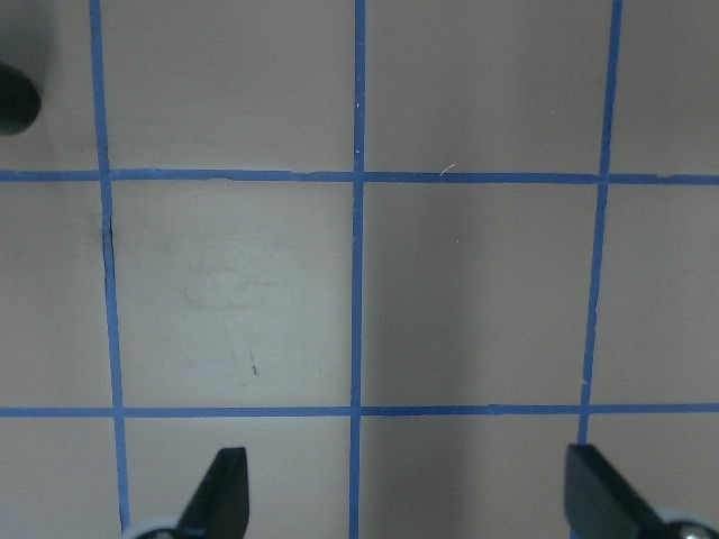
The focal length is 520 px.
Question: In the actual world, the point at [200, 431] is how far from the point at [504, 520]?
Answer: 33.8 cm

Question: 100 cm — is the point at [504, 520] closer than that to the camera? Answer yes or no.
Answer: yes

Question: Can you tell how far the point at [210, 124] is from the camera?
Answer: 49.0 cm

